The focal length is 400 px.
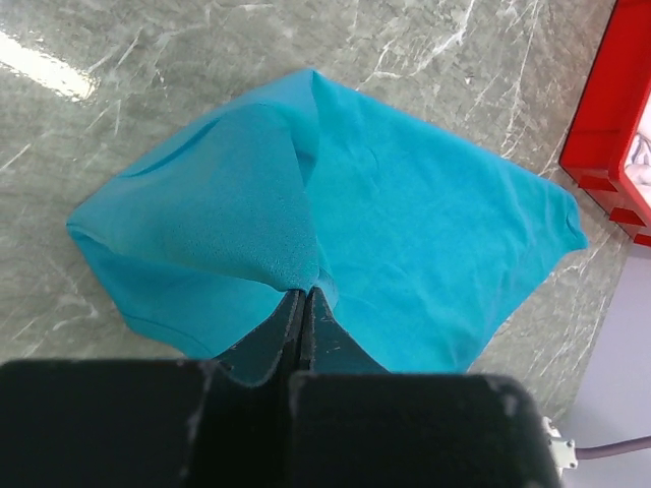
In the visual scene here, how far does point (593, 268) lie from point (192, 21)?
2.329ft

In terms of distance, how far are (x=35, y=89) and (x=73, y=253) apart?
9.0 centimetres

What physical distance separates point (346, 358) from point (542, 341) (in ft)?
2.103

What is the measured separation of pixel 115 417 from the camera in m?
0.031

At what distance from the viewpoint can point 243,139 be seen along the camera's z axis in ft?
0.696

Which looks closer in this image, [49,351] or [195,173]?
[195,173]

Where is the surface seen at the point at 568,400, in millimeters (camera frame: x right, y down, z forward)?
(456, 287, 736)

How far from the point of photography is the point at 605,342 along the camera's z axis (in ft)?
2.498

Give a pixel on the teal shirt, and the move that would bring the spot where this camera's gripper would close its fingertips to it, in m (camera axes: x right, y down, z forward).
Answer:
(408, 224), offset (0.085, -0.039, 0.226)

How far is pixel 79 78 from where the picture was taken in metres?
0.214

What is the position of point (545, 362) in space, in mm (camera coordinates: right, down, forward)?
(359, 188, 639)

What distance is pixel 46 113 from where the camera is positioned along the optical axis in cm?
20.9

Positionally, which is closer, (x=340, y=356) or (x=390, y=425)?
(x=390, y=425)

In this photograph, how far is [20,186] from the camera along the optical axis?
21.0 cm

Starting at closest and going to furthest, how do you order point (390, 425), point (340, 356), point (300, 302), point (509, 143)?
1. point (390, 425)
2. point (340, 356)
3. point (300, 302)
4. point (509, 143)

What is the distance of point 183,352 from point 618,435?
0.820 metres

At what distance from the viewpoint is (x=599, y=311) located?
730mm

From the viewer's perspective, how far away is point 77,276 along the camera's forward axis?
0.768ft
